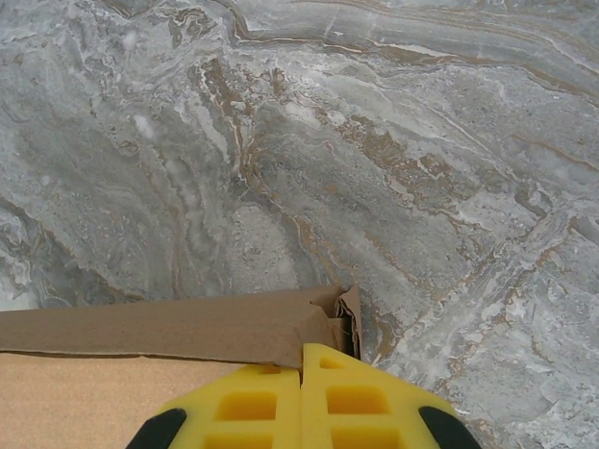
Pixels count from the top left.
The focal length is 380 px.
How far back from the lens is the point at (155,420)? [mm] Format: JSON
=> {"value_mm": 62}
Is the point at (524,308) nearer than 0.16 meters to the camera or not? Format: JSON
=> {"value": false}
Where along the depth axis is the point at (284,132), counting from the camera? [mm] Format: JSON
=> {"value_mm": 332}
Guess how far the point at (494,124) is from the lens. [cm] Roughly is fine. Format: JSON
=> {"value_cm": 30}
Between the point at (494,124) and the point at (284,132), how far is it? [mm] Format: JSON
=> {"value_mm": 172}
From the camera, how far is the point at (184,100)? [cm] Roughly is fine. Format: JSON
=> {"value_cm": 36}
